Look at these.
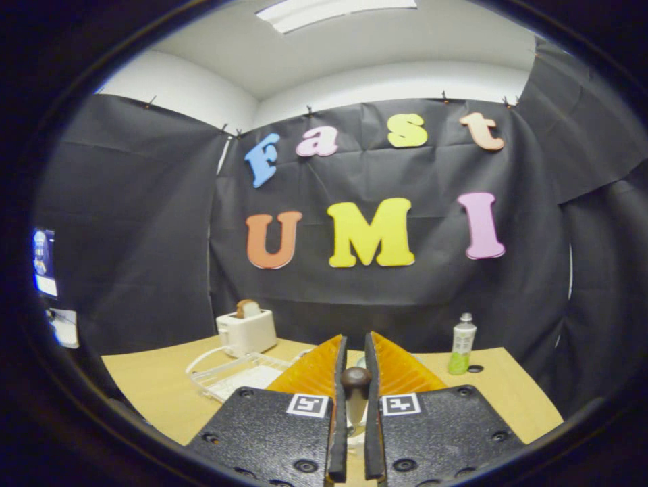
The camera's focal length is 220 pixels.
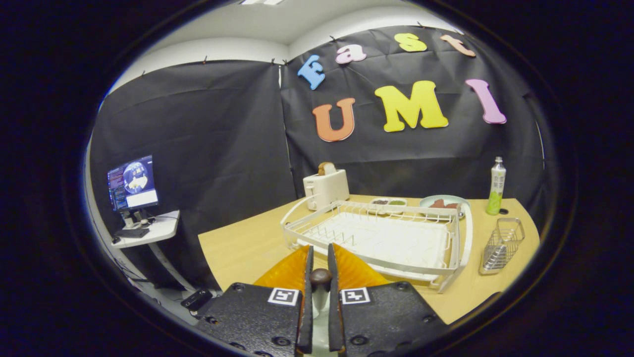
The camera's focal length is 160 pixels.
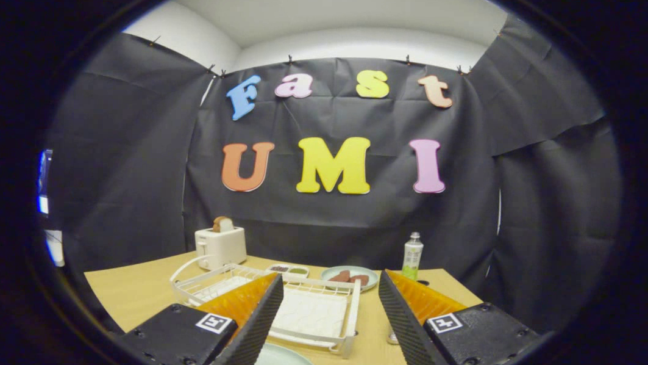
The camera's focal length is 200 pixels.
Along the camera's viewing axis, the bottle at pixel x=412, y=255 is 539 millimeters out.
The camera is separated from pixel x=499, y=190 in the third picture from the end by 662 millimeters.
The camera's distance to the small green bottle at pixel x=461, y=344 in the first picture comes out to 424 millimeters.
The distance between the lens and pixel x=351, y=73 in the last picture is 1021 millimeters.
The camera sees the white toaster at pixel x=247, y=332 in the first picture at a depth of 630 millimeters.
